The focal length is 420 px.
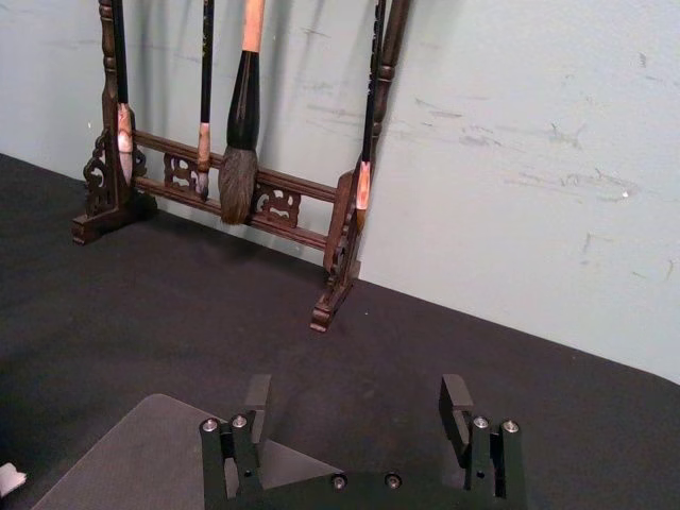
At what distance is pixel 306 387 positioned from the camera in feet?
0.961

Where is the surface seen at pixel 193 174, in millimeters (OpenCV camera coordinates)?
(-138, -77, 400)

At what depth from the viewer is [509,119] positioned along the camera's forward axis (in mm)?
326

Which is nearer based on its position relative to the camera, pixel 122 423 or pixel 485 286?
pixel 122 423

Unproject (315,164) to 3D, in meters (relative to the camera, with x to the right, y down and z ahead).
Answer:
(-0.022, -0.088, 0.403)

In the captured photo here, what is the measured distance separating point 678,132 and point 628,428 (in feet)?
0.705

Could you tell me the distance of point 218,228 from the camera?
474 mm

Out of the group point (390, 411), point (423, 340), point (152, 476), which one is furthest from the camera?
point (423, 340)

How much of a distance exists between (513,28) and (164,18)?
0.322m

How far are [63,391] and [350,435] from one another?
181 millimetres

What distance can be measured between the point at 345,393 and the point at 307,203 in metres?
0.199

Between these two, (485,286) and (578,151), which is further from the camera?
(485,286)

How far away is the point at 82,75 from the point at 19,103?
0.404ft

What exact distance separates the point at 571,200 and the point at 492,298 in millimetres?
110

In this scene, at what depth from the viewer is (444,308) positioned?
1.334ft

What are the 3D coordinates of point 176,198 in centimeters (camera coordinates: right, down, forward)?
(-15.5, -5.5, 40.2)

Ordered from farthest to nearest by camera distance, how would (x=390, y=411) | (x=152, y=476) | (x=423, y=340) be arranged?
(x=423, y=340) > (x=390, y=411) > (x=152, y=476)

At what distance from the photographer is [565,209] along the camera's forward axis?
336mm

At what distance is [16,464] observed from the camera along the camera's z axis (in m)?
0.216

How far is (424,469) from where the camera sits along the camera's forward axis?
0.251m

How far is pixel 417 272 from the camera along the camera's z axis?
40.8cm

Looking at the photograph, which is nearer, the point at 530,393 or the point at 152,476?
the point at 152,476

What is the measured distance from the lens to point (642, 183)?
309 mm
